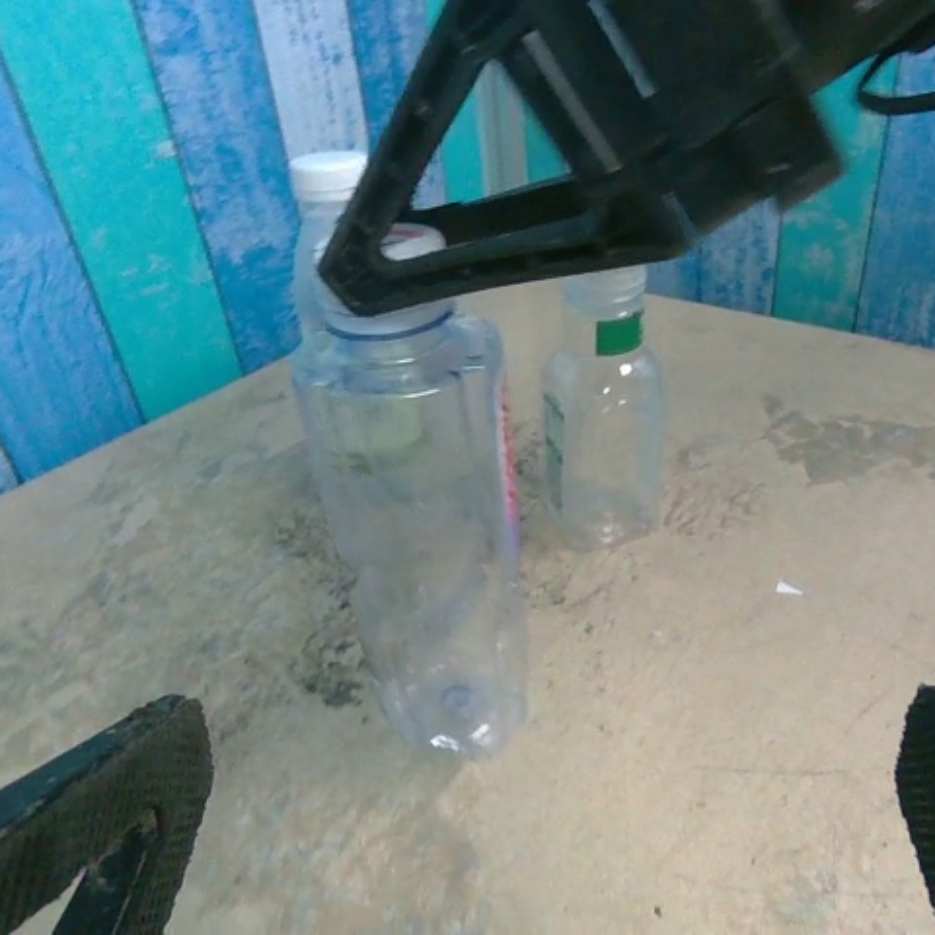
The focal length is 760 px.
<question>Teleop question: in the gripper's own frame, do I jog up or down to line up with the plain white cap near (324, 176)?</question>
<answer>up</answer>
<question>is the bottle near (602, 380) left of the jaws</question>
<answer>no</answer>
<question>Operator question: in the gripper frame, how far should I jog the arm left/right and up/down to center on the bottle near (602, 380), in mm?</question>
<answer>26 millimetres to the right; 61 millimetres down</answer>
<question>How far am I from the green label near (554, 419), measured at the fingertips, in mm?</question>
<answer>approximately 314 millimetres</answer>
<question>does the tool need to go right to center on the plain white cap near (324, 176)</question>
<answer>no</answer>
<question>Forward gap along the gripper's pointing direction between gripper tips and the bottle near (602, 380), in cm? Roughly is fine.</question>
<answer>approximately 29 centimetres</answer>
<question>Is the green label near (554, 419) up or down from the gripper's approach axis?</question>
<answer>down</answer>
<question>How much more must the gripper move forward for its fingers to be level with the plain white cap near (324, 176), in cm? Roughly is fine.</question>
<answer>approximately 33 centimetres</answer>
